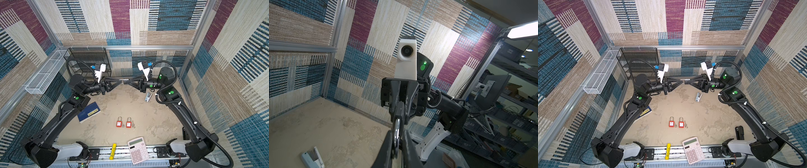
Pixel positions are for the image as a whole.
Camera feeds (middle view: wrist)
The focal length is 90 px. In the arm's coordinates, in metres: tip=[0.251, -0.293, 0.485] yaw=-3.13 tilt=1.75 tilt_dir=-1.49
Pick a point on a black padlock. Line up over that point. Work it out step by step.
Black padlock: pixel (401, 110)
Spot straight below the gripper: (397, 135)
Gap right in the image: about 0.000 m
Gap up in the image: about 0.022 m
Image right, in the arm's axes = (cos(yaw), sin(yaw)) = (cos(-3.13), sin(-3.13)) = (-1.000, -0.012)
Image up, in the arm's axes = (-sin(yaw), cos(yaw)) = (0.012, -1.000)
Move = gap right * image right + gap up * image up = 0.000 * (-1.000, -0.012) + 0.022 * (0.012, -1.000) = (0.000, -0.022) m
Goal = tip + move = (0.251, -0.293) + (0.000, -0.022) = (0.251, -0.315) m
Distance to move = sqrt(0.000^2 + (-0.022)^2) = 0.022 m
Lined up to begin with (within 0.02 m)? 0.022 >= 0.02, so no
